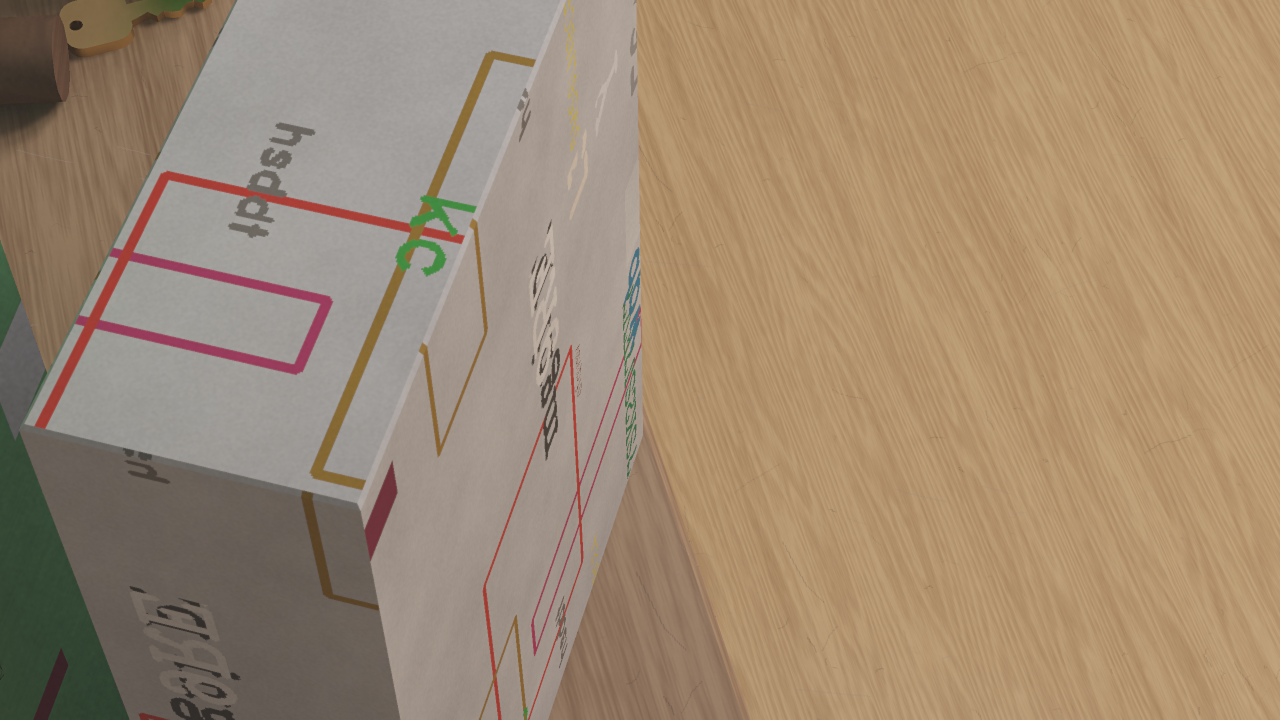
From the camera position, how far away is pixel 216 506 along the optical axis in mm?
412

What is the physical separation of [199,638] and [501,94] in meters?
0.112

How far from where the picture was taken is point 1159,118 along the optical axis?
4.965 feet

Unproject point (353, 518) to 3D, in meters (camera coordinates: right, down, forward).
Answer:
(-0.046, 0.025, 0.402)

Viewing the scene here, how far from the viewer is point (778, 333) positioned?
1.425 metres

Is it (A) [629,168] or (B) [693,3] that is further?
(B) [693,3]

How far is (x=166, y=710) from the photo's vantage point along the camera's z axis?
1.590 ft

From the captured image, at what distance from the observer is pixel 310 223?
432 millimetres

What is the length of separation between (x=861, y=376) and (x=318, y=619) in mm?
989

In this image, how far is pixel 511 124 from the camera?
0.445 metres

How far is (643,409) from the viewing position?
0.668 m

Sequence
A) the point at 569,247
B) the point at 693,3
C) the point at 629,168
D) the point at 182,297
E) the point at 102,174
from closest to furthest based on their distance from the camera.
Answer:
the point at 182,297, the point at 569,247, the point at 629,168, the point at 102,174, the point at 693,3

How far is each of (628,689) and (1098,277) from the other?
878 mm

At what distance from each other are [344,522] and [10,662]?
0.131 metres

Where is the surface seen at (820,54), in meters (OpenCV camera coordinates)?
(0.111, -0.187, 1.545)

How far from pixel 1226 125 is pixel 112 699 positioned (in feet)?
3.516

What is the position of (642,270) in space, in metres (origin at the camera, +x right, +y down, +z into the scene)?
(0.001, -0.051, 1.451)

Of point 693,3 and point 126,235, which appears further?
point 693,3

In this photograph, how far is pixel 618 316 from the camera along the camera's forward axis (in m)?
0.587

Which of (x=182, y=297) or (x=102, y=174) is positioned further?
(x=102, y=174)

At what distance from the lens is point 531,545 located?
1.786 feet

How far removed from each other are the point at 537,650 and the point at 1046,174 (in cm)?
96.4

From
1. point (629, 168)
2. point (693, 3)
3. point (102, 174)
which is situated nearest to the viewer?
point (629, 168)
